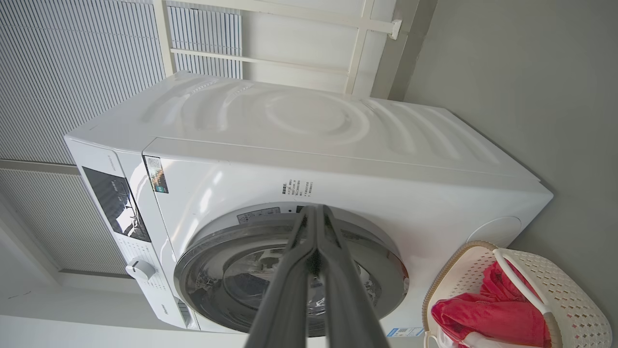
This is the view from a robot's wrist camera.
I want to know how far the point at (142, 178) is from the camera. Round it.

It's roughly 37 cm from the lens.

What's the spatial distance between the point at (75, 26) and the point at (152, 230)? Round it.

About 137 cm, straight-line.

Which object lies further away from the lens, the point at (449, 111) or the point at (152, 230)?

Farther: the point at (449, 111)

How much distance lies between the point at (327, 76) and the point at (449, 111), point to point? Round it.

Just about 70 cm.

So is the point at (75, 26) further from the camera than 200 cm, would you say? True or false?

False.

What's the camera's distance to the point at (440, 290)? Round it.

I'd say 54 cm.

